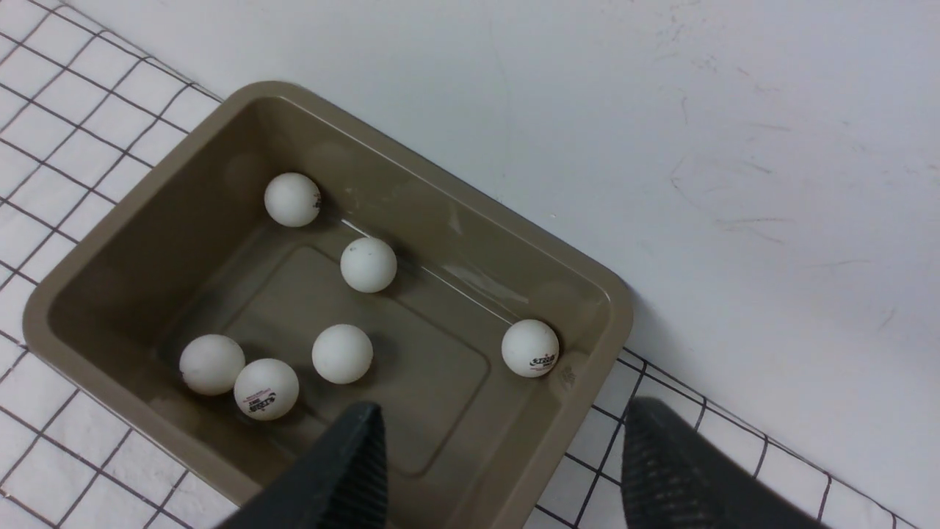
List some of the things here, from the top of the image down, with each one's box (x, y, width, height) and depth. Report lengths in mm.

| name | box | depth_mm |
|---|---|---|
| brown plastic bin | [24, 82, 608, 447] | 502 |
| white ping pong ball | [264, 173, 58, 55] | 485 |
| white ping pong ball | [340, 237, 57, 56] | 471 |
| white ping pong ball | [502, 320, 58, 58] | 452 |
| white ping pong ball | [311, 324, 62, 60] | 442 |
| white ping pong ball | [179, 334, 66, 62] | 427 |
| white ping pong ball | [234, 359, 65, 62] | 423 |

